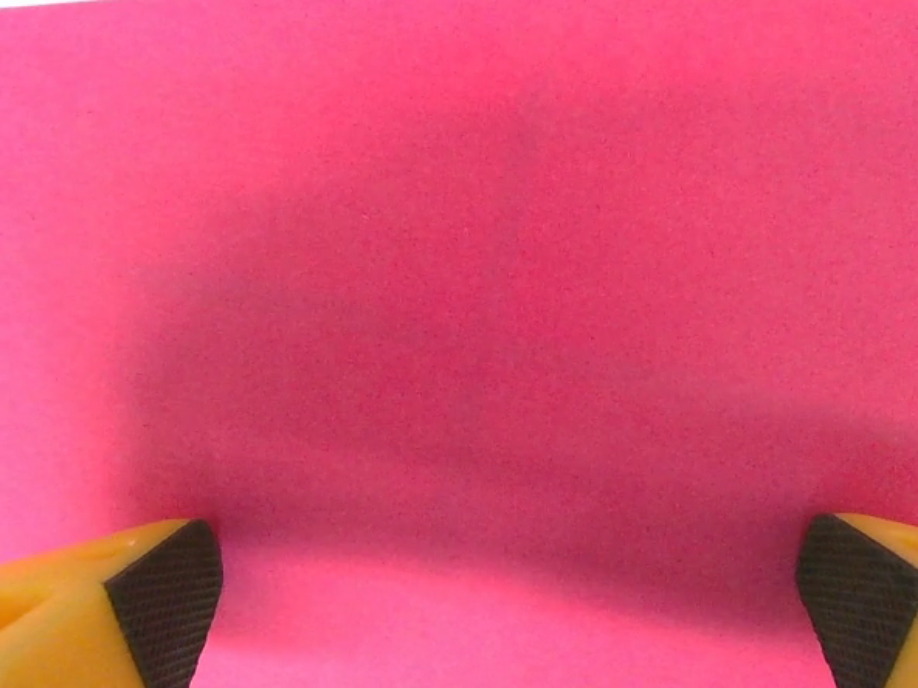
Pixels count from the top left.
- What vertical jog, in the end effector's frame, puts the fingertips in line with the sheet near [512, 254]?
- 0.043 meters up.
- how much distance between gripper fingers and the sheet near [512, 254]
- 0.044 meters.
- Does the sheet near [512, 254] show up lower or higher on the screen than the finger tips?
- Higher.
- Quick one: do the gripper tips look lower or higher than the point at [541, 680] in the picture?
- Higher.
